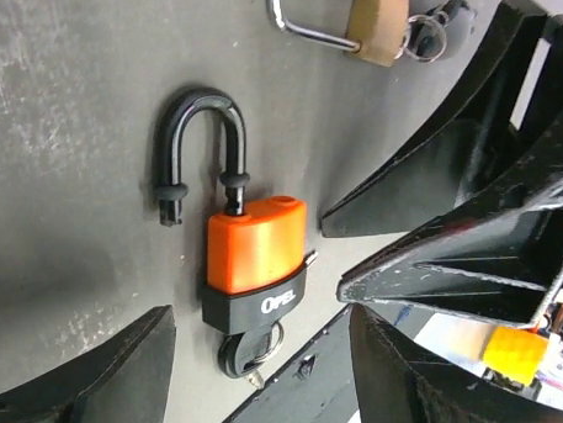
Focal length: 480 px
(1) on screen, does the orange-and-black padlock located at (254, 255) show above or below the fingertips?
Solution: above
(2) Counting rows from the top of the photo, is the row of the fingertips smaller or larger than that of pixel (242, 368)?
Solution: smaller
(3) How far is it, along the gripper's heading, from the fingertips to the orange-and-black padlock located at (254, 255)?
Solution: 2.7 cm
